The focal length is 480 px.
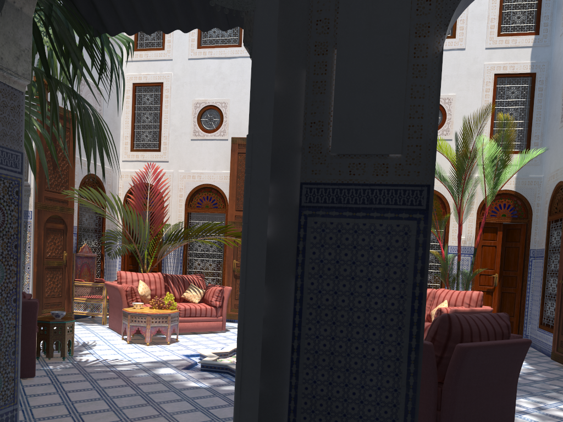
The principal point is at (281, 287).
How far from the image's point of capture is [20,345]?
6.94ft

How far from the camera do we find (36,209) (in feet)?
17.4

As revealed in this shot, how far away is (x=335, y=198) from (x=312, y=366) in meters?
0.64

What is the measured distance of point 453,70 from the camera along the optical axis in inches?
237

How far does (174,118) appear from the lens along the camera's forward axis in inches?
268

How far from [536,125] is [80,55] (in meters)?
5.38

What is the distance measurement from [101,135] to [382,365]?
2040mm

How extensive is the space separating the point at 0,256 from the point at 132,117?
556cm

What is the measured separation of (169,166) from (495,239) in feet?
14.8

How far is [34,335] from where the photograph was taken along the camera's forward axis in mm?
3238

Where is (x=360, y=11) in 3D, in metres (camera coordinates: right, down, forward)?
(0.29, -1.00, 1.74)

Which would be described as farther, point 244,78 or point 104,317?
point 244,78

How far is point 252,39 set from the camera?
1.56m

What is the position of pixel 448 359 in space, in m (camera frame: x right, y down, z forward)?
(0.83, 0.36, 2.38)

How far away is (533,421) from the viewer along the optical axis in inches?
116

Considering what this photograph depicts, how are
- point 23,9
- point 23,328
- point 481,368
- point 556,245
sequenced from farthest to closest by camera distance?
point 556,245
point 23,328
point 481,368
point 23,9

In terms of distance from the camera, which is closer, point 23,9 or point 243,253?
point 243,253

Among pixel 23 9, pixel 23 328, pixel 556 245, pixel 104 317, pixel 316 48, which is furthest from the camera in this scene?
pixel 104 317

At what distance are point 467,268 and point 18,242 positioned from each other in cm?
531

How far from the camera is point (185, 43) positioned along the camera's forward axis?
22.0 ft

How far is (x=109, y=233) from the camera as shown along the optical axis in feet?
22.4

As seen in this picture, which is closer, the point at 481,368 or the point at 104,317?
the point at 481,368

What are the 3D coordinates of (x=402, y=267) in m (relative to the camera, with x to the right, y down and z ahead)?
(0.44, -0.07, 1.76)
